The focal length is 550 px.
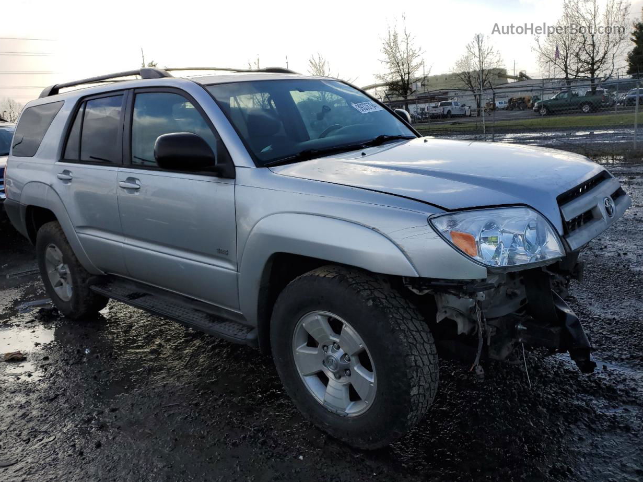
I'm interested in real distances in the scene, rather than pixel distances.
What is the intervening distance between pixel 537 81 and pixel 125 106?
2177 inches

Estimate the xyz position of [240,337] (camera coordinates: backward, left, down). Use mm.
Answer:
(-3064, 451, 536)

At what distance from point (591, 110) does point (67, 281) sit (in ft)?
85.2

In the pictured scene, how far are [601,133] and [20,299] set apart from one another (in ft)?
60.4

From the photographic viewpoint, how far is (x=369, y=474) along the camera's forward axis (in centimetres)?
256

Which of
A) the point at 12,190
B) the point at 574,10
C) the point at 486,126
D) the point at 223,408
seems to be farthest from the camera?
the point at 574,10

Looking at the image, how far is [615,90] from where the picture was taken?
74.6ft

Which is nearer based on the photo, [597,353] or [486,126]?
[597,353]

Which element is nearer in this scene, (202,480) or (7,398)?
(202,480)

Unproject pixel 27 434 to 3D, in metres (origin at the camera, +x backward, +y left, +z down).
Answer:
(-3.16, 1.68, 1.11)

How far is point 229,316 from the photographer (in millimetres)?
3260

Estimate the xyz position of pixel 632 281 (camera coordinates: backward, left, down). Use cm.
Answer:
(-467, -266, 35)

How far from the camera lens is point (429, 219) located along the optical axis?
7.57 feet

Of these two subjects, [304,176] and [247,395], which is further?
[247,395]

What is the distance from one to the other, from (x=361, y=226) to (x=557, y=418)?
4.97ft

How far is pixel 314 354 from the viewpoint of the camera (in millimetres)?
2760

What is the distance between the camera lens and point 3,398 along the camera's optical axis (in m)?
3.60

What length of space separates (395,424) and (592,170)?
1799 millimetres

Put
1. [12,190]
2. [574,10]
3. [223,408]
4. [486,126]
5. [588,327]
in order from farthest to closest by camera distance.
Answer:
[574,10] > [486,126] > [12,190] > [588,327] > [223,408]

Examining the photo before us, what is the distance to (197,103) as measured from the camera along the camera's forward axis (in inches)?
130

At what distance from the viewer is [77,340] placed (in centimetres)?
447

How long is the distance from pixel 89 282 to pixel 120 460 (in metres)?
1.97

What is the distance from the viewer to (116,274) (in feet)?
13.6
